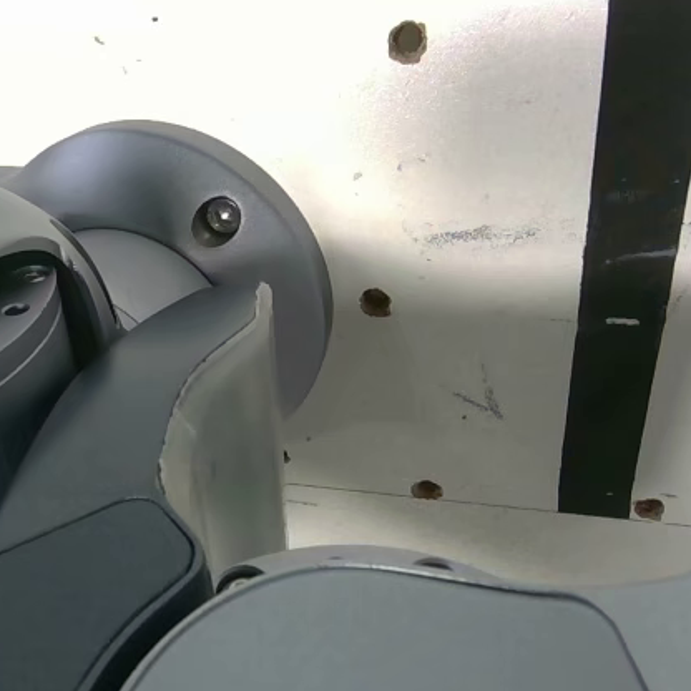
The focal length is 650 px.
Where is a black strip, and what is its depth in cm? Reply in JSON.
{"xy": [635, 233], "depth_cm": 15.2}
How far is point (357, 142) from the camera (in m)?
0.159
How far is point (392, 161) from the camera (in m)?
0.159
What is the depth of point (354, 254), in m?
0.175
